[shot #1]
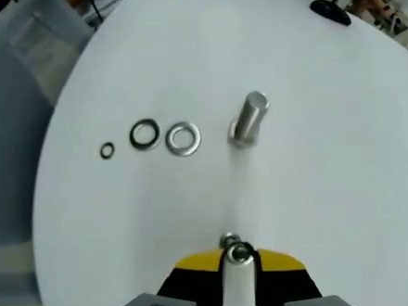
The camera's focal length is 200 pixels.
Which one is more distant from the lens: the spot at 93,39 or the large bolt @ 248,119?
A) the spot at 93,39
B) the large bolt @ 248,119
A
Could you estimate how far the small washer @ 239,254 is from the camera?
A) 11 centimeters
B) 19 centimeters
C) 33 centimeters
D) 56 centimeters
A
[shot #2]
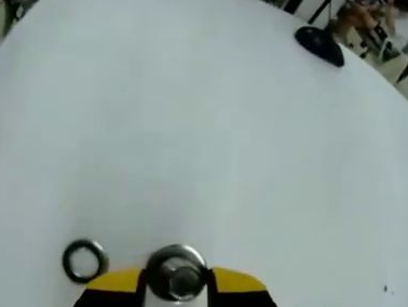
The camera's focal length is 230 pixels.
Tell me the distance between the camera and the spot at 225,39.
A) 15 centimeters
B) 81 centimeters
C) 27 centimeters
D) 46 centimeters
C
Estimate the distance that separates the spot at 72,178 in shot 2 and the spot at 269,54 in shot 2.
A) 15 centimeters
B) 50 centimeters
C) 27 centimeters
C
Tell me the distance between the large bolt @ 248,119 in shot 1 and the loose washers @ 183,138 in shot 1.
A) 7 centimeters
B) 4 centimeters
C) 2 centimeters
A
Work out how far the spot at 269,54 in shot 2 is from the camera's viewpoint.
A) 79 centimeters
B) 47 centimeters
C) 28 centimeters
C
